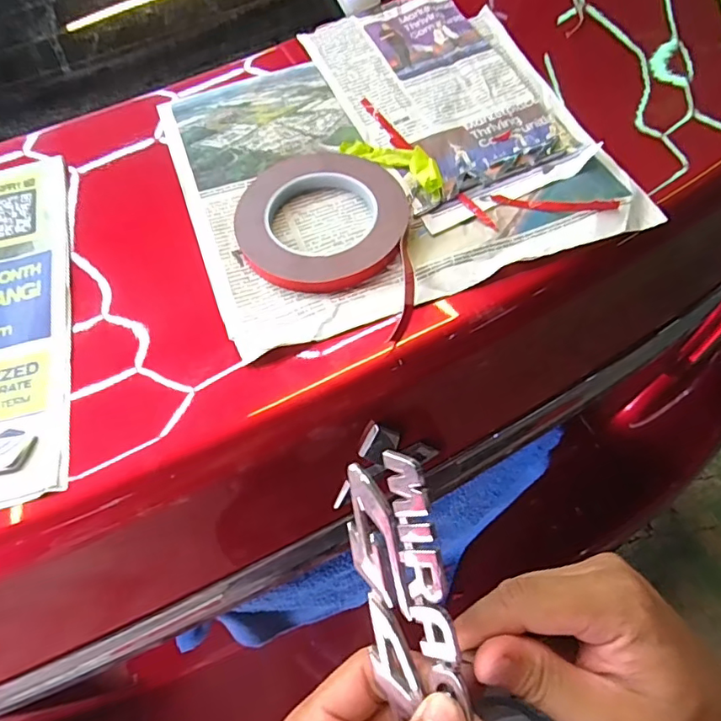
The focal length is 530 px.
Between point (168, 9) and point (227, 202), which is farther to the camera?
point (168, 9)

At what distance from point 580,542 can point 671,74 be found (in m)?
1.08

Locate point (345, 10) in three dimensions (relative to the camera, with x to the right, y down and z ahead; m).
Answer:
(-0.014, -0.344, 0.521)

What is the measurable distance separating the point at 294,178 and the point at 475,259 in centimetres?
15.1

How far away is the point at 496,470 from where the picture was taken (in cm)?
59.4

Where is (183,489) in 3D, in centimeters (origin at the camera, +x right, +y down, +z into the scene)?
(-10.5, 7.7, 31.6)

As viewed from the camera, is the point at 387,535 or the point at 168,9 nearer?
the point at 387,535

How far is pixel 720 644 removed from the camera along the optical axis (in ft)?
3.96

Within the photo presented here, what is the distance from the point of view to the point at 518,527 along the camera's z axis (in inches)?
29.39

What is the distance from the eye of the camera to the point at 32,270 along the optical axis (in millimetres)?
390

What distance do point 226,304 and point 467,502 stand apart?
0.38 m

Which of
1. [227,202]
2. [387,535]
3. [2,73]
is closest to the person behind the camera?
[387,535]

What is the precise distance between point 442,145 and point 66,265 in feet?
1.00

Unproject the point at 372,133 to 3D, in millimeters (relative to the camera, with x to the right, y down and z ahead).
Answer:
(10, -189, 441)

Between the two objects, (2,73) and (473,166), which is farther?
(2,73)

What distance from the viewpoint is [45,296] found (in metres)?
0.38

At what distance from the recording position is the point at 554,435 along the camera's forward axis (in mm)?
587

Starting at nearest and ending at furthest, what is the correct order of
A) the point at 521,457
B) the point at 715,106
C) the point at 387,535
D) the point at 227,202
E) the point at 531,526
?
the point at 387,535 < the point at 227,202 < the point at 521,457 < the point at 531,526 < the point at 715,106

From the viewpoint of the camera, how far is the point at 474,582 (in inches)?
28.22

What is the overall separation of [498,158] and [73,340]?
0.34 meters

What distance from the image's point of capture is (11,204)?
0.42 metres

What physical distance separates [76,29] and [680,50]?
121.3 cm

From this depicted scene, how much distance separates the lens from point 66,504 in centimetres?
30.6
